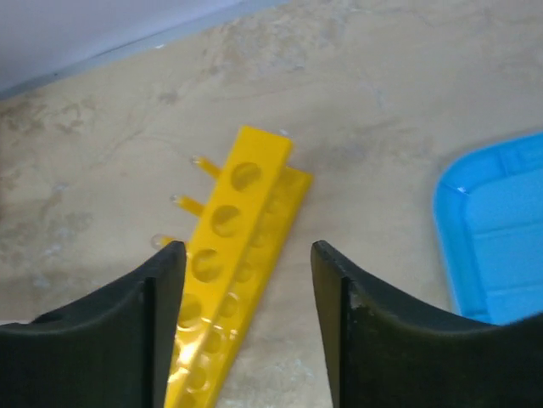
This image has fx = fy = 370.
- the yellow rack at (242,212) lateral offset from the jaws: 0.005 meters to the left
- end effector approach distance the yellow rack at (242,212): 0.068 meters
